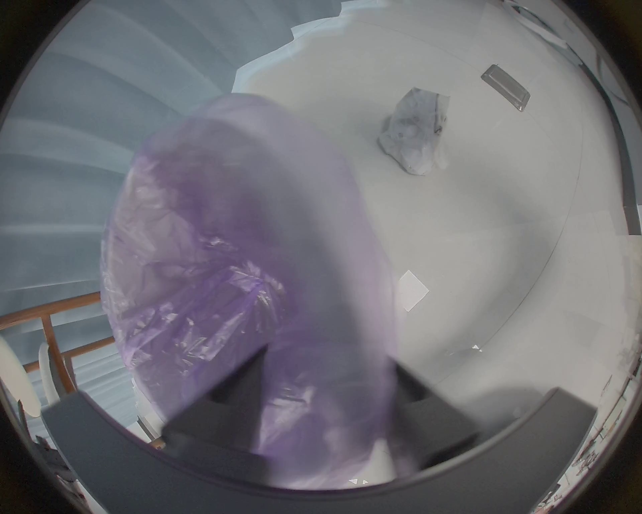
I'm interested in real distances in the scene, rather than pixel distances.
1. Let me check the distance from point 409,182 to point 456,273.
16.2 cm
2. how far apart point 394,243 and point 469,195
15.2 cm
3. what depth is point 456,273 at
22.9 cm
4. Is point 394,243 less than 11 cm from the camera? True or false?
False
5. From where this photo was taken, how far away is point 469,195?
21.4 cm
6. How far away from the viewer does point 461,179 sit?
21.6 cm
